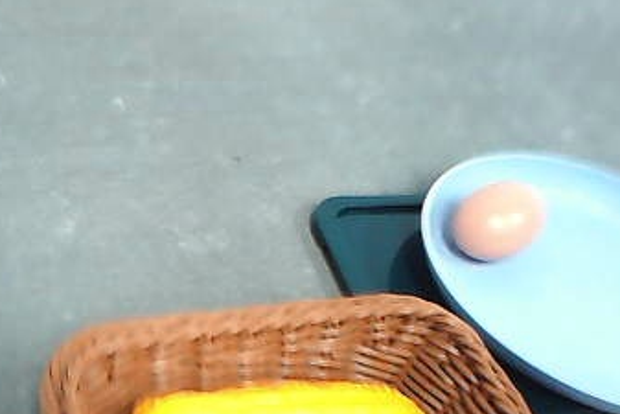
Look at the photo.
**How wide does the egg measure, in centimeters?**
5.6

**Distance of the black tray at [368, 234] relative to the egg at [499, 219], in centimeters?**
7.6

